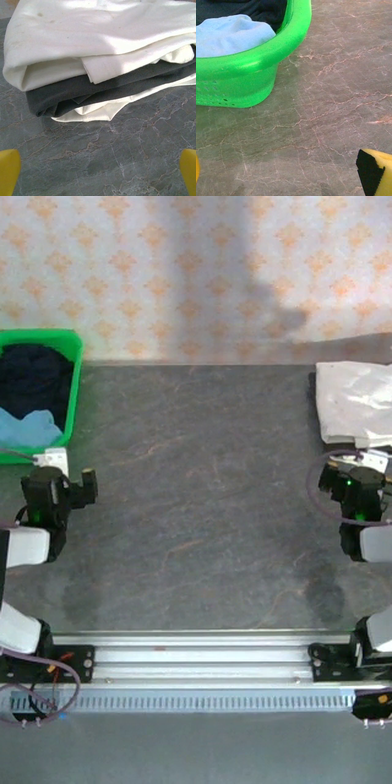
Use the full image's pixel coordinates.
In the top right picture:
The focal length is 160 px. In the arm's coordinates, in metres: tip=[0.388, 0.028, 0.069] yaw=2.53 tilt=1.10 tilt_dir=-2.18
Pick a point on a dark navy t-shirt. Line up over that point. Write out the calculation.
Dark navy t-shirt: pixel (261, 8)
Where the gripper would land: (279, 177)
Offset right in the image ≈ -0.024 m
Offset up in the image ≈ 0.236 m
Image right, in the arm's axes = (cos(yaw), sin(yaw)) = (cos(2.53), sin(2.53)) = (-0.819, 0.574)
Image up, in the arm's axes = (-sin(yaw), cos(yaw)) = (-0.574, -0.819)
Move = offset right × image right + offset up × image up = -0.024 × (-0.819, 0.574) + 0.236 × (-0.574, -0.819) = (-0.116, -0.207) m
Goal = tip + move = (0.388, 0.028) + (-0.116, -0.207) = (0.272, -0.179) m
Length of the move = √((-0.116)² + (-0.207)²) = 0.237 m
Already lined up (within 0.02 m)? 0.237 ≥ 0.02, so no
